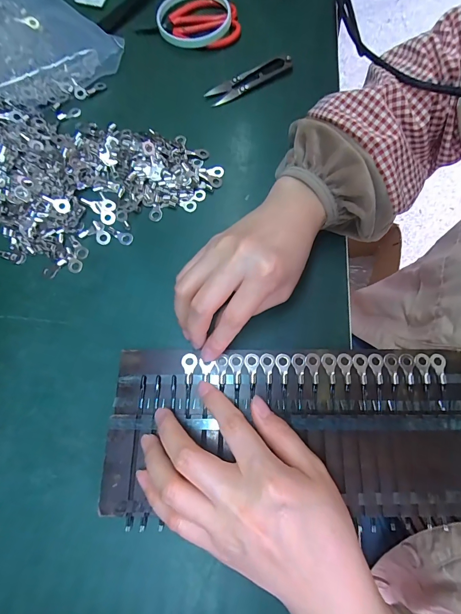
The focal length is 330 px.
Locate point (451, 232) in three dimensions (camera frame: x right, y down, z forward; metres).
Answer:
(0.211, -0.071, 0.302)

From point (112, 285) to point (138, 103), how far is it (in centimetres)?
21.0

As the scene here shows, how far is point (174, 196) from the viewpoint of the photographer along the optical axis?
0.312m

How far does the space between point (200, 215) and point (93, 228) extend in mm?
96

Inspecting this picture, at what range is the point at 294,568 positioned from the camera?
182 millimetres

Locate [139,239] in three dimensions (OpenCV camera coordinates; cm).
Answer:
(-8.1, -6.1, 30.6)

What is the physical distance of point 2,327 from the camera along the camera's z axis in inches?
11.30

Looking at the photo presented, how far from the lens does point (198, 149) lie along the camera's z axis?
32.8 cm

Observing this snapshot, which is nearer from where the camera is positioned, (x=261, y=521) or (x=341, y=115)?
(x=261, y=521)

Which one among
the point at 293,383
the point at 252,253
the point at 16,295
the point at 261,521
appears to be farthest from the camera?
the point at 16,295

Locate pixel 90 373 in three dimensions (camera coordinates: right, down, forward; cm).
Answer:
(-10.9, 5.2, 26.9)

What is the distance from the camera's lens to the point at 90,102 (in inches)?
14.03

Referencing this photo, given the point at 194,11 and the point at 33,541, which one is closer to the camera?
the point at 33,541

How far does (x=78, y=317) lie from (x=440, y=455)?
0.971 feet

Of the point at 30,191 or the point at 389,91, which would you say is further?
the point at 30,191

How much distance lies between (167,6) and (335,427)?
18.42 inches

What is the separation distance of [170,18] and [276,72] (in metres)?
0.141

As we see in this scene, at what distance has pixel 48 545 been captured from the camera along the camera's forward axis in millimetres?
233

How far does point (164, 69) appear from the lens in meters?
0.362

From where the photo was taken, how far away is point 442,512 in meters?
0.216

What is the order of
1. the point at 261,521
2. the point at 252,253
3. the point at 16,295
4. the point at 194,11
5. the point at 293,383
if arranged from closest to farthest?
the point at 261,521, the point at 252,253, the point at 293,383, the point at 16,295, the point at 194,11

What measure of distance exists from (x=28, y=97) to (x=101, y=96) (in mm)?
71

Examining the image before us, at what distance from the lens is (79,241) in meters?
0.304
